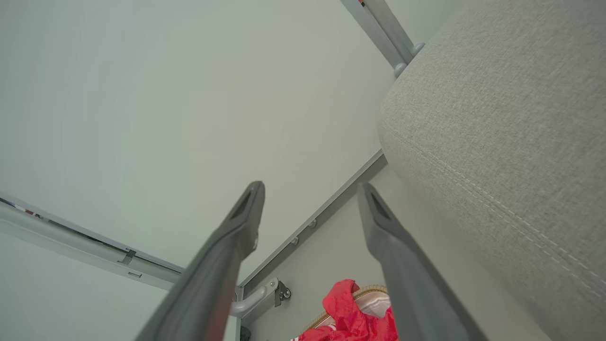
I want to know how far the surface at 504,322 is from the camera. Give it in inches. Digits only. 14.4
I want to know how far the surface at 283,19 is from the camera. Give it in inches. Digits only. 21.2
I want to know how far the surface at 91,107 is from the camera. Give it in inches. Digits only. 21.6
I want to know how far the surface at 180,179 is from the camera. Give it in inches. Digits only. 26.8
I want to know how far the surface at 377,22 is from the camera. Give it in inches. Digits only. 22.5
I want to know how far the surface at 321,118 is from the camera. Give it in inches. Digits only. 26.1
